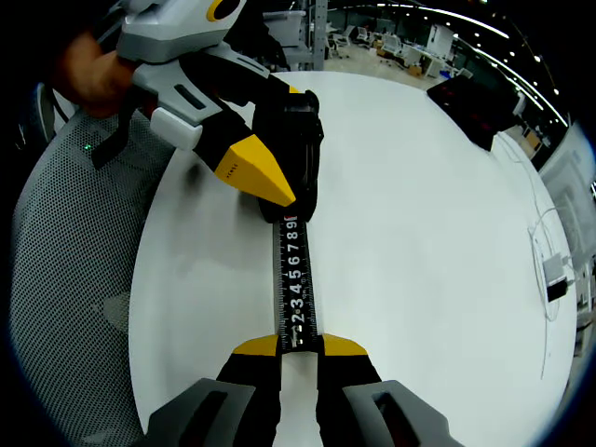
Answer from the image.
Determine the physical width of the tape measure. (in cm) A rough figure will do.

Approx. 2 cm

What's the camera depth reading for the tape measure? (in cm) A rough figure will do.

Approx. 12 cm

